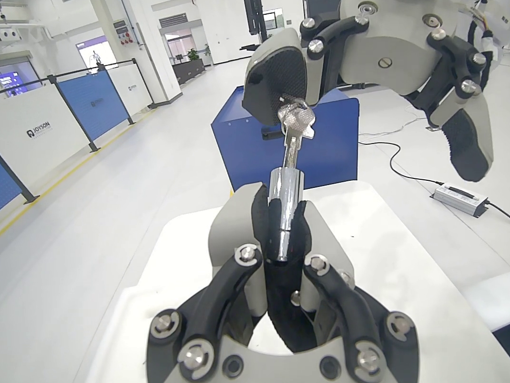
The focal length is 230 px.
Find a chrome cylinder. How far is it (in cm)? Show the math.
Position in the image: (285, 180)
Opposite edges: (282, 261), (287, 167)
Size in the image = sqrt((287 - 282)**2 + (261 - 167)**2) = 94 px
True size ~ 5.0 cm
Distance from the camera = focal length * true size / size in the image = 230 * 5.0 / 94 = 12.2 cm
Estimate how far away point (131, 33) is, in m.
4.45
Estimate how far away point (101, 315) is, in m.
1.12
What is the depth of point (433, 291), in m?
0.37
